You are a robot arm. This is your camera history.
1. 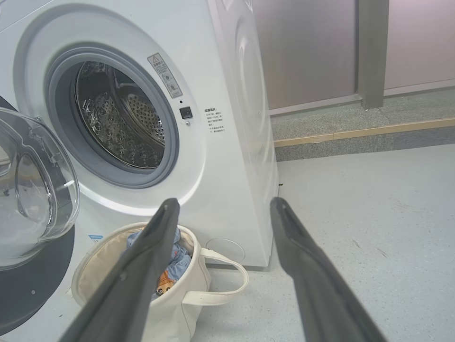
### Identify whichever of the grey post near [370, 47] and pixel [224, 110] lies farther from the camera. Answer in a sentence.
The grey post near [370, 47] sits farther back.

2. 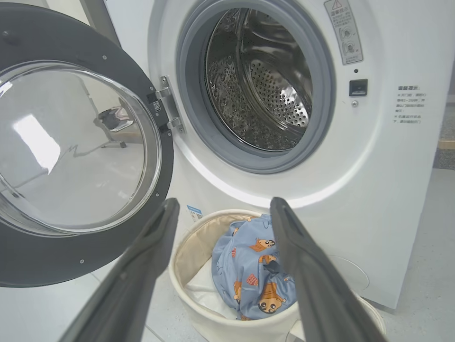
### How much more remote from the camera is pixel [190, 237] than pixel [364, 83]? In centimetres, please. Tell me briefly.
Approximately 24.1 centimetres.

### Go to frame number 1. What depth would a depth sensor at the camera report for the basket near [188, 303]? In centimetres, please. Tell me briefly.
44.2 centimetres.

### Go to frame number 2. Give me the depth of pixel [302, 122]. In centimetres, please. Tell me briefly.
About 73.6 centimetres from the camera.

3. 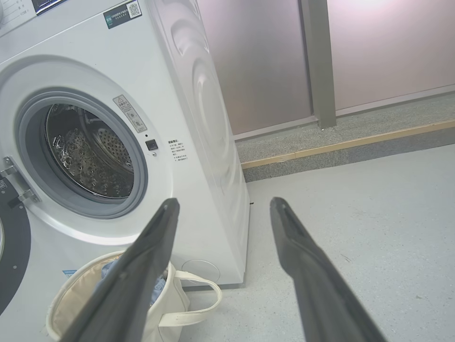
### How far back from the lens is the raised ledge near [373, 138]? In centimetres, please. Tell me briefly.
Looks like 106.1 centimetres.

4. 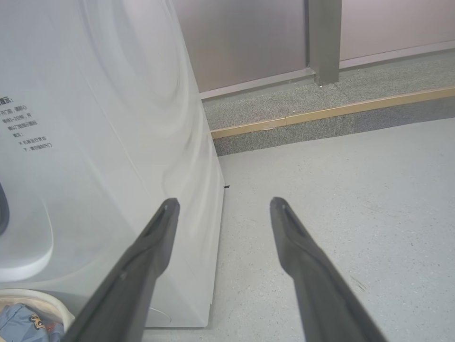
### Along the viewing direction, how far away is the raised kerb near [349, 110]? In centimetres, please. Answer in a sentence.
The raised kerb near [349, 110] sits about 82.1 centimetres away.

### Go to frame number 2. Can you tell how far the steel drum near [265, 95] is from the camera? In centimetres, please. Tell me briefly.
Estimated at 79.8 centimetres.

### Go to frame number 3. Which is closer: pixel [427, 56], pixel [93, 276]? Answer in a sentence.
That's pixel [93, 276].

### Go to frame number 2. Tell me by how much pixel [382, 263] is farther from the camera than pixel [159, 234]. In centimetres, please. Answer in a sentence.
It's 33.2 centimetres farther away.

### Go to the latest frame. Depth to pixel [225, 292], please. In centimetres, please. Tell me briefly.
50.2 centimetres.

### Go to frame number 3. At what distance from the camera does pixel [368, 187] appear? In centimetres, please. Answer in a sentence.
Its depth is about 93.1 centimetres.

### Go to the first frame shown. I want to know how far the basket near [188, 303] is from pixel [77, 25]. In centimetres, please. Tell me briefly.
Somewhere around 55.6 centimetres.

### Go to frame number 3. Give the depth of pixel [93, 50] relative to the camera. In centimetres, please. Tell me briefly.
41.2 centimetres from the camera.

